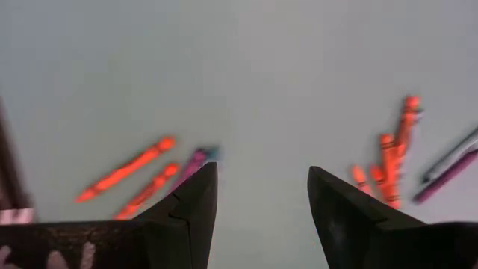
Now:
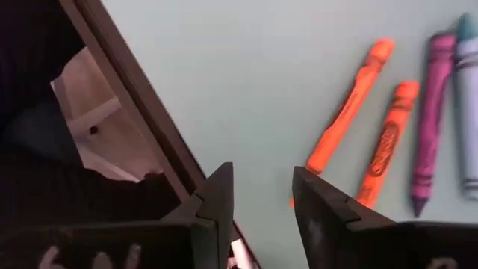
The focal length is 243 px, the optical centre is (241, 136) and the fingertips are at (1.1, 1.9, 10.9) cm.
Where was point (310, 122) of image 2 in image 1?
[106, 162]
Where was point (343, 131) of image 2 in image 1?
[124, 176]
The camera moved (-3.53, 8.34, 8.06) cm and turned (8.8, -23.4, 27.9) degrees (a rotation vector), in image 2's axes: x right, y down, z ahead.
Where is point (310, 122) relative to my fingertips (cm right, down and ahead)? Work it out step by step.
In image 1: (106, 162)
Lens distortion: small
With the camera's turn undone = (106, 162) rotated by (-8.8, 23.4, -27.9) degrees = (244, 229)
Shift in y = 229 - 122 = 107 px
Pixels from centre = 229 - 136 = 93 px
Depth = (focal length * move down - pixels from centre * move ahead) / shift = (243 * 8.34 - 93 * 8.06) / 107 = (2026.62 - 749.58) / 107 = 1277.04 / 107 = 11.9 cm
Right of the camera = (x - centre x) * depth / focal length = (310 - 241) * 11.9 / 243 = 3.4 cm
Down from the camera = (y - centre y) * depth / focal length = (122 - 136) * 11.9 / 243 = -0.7 cm
Offset = (right, down, depth) - fingertips = (3.4, -0.7, 11.9) - (1.1, 1.9, 10.9) = (2.3, -2.6, 1.0) cm
Is that point where the fingertips would close? no
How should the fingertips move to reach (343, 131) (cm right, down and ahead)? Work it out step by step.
In image 1: (124, 176)
Lens distortion: small
With the camera's turn undone = (124, 176) rotated by (-8.8, 23.4, -27.9) degrees = (264, 235)
Shift in y = 235 - 131 = 104 px
Pixels from centre = 235 - 136 = 99 px
Depth = (focal length * move down - pixels from centre * move ahead) / shift = (243 * 8.34 - 99 * 8.06) / 104 = (2026.62 - 797.94) / 104 = 1228.68 / 104 = 11.8 cm
Right of the camera = (x - centre x) * depth / focal length = (343 - 241) * 11.8 / 243 = 5.0 cm
Down from the camera = (y - centre y) * depth / focal length = (131 - 136) * 11.8 / 243 = -0.2 cm
Offset = (right, down, depth) - fingertips = (5.0, -0.2, 11.8) - (1.1, 1.9, 10.9) = (3.9, -2.1, 0.9) cm
Is that point where the fingertips would close? no
